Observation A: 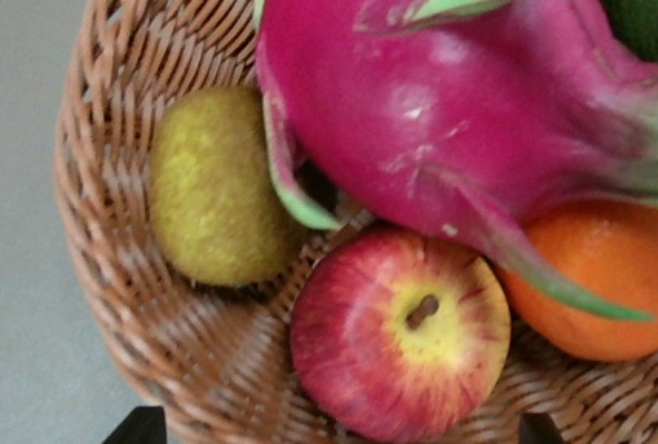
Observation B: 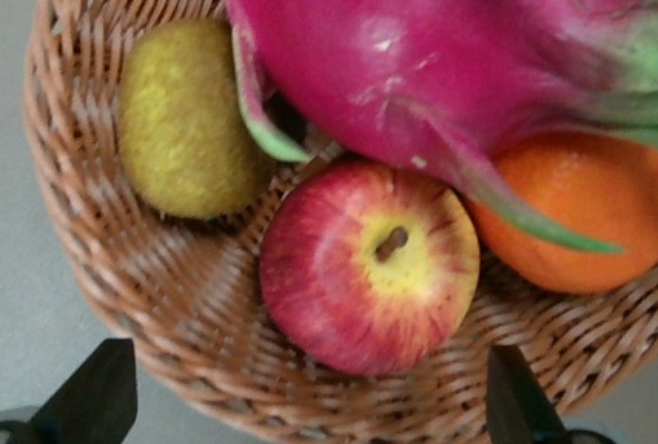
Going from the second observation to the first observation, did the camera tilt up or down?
Up.

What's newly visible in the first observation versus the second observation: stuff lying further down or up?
Up.

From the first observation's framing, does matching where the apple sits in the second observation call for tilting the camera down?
Yes.

